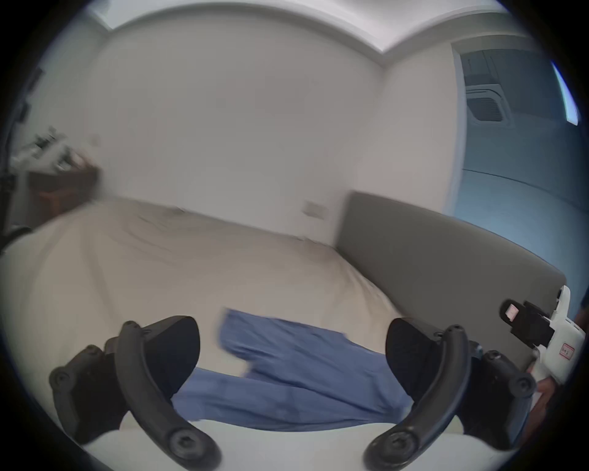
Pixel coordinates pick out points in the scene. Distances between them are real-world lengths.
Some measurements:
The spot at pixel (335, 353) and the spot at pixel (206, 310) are 39.7 centimetres apart.
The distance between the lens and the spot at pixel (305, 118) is 112.7 centimetres.
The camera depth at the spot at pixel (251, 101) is 100.4 centimetres.
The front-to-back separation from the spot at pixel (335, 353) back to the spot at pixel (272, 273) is 36.6 centimetres.
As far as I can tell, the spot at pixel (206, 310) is 44.9 centimetres from the camera.
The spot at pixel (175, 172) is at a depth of 106.3 centimetres.
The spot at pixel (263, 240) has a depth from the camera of 116.5 centimetres.
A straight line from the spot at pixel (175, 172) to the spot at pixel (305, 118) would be 106.6 centimetres long.
